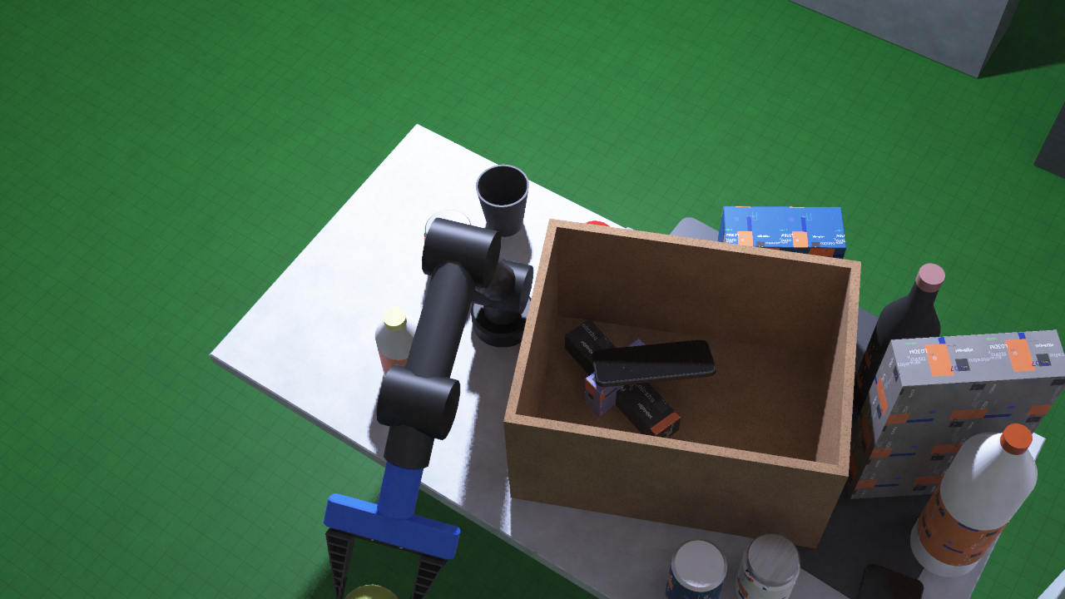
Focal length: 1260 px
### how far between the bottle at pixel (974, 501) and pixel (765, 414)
1.2 feet

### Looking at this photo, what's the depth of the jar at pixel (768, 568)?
4.9 feet

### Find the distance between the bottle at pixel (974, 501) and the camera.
4.6 feet

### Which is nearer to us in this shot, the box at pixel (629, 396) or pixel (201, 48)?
the box at pixel (629, 396)

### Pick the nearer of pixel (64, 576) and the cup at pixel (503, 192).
the cup at pixel (503, 192)

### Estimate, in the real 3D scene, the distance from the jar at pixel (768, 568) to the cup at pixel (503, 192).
2.3 feet

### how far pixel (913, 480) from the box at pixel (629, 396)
1.2 feet

